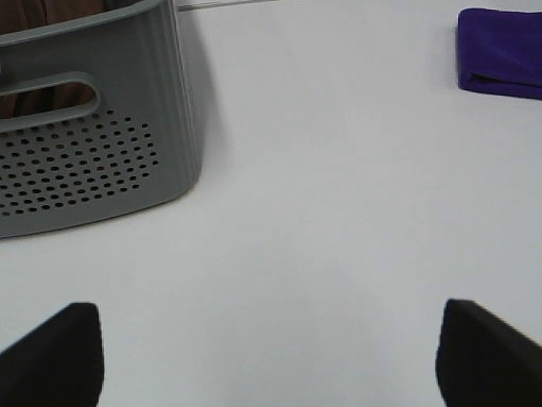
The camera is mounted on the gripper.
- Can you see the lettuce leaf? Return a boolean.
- False
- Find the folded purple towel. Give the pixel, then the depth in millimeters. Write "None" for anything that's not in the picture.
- (537, 51), 548 millimetres
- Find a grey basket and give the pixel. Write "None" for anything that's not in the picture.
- (71, 149)
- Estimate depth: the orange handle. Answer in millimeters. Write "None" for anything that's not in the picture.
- None
